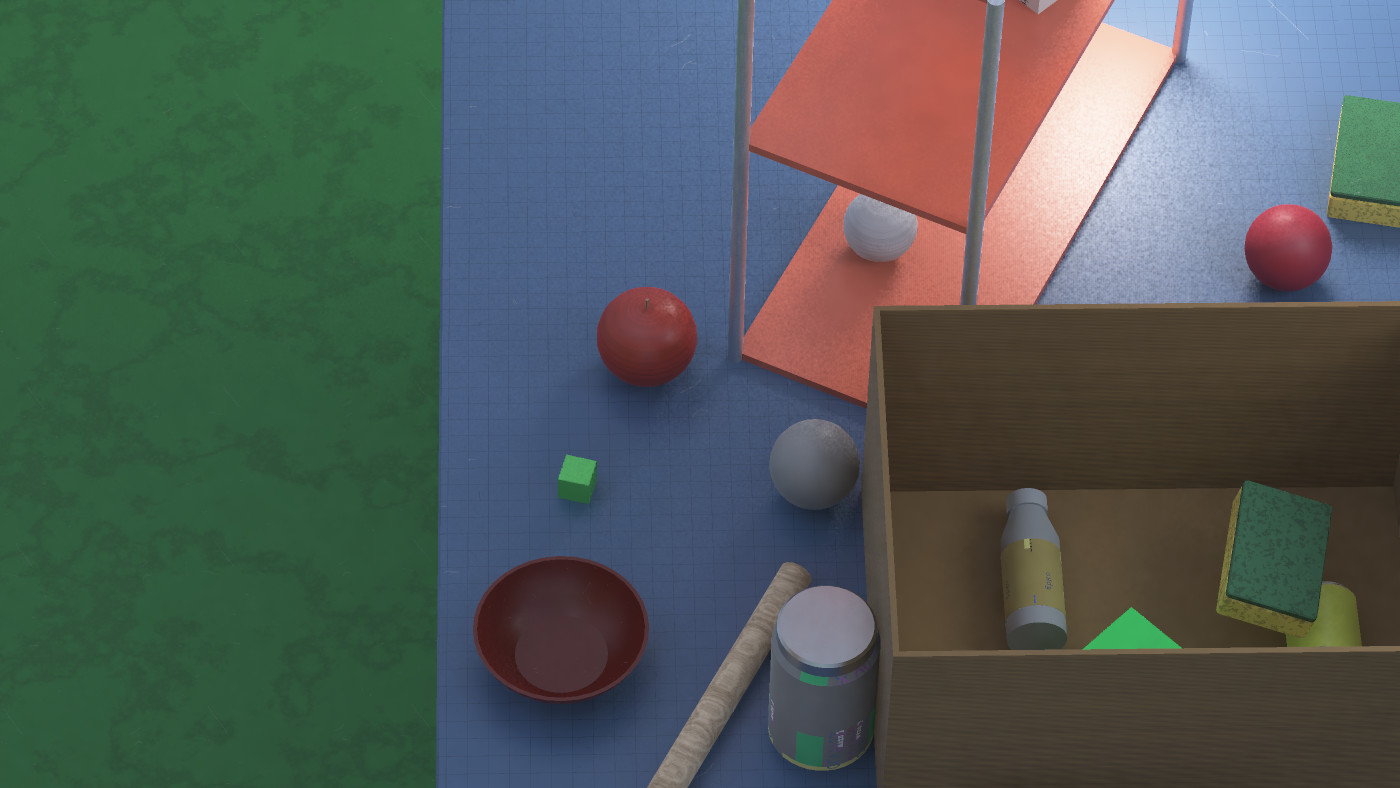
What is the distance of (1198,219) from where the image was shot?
3.842 m

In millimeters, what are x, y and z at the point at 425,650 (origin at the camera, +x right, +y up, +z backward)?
(-240, -225, -4339)

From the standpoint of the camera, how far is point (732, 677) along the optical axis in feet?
11.634

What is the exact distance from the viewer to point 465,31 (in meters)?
3.950

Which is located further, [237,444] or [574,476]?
[237,444]

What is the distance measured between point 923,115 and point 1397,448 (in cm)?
43.4

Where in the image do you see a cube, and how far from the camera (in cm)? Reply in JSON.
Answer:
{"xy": [577, 479], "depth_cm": 365.3}

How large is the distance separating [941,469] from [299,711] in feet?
2.818

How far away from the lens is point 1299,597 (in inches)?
138.70

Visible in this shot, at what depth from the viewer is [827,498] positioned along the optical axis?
11.916 ft

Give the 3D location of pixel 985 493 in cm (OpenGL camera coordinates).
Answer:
(21.2, -7.4, -367.6)

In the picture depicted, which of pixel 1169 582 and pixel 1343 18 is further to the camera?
pixel 1343 18

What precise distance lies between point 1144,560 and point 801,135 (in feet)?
1.338

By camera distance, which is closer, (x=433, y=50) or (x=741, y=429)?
(x=741, y=429)

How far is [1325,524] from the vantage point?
11.700 ft

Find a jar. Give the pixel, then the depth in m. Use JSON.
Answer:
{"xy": [823, 678], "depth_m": 3.436}

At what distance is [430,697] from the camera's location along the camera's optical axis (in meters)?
4.309

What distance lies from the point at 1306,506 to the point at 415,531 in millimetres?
1092

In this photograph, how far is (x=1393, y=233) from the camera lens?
3.837 metres
